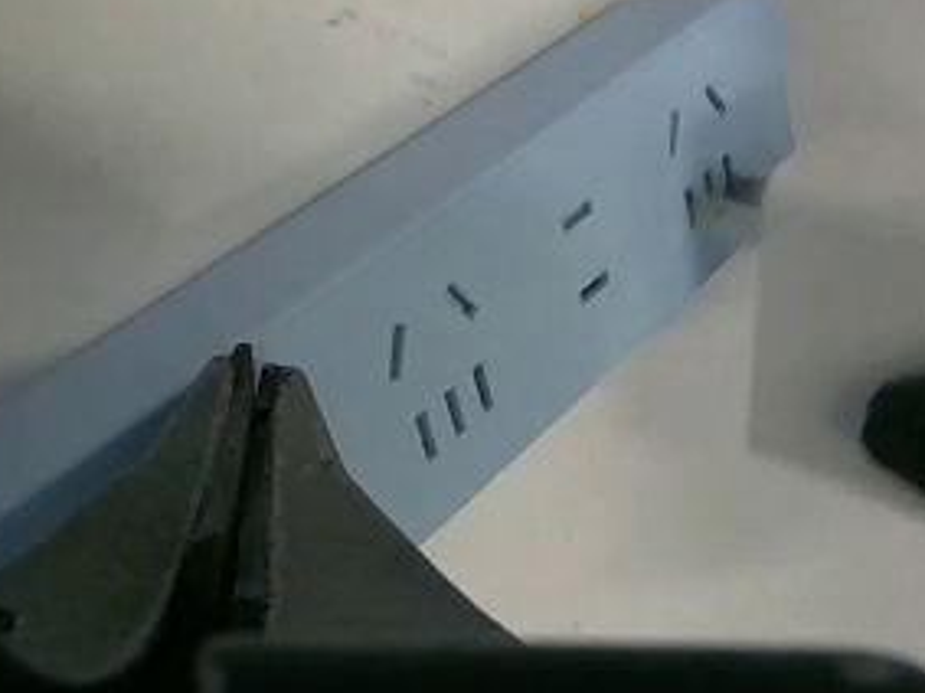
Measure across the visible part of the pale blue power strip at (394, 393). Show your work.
Actual size ≈ 4.8 cm
Opposite edges: (282, 220), (464, 502)
Size in the image = √((464 - 282)² + (502 - 220)²) = 336 px
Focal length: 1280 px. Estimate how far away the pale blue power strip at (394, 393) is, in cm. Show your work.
Depth = focal length × actual size / size in the image = 1280 × 4.8 / 336 = 18.3 cm
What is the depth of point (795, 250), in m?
0.20
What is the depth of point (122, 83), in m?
0.17
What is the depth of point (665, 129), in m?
0.21
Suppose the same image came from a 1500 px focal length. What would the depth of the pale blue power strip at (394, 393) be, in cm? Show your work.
Depth = focal length × actual size / size in the image = 1500 × 4.8 / 336 = 21.4 cm
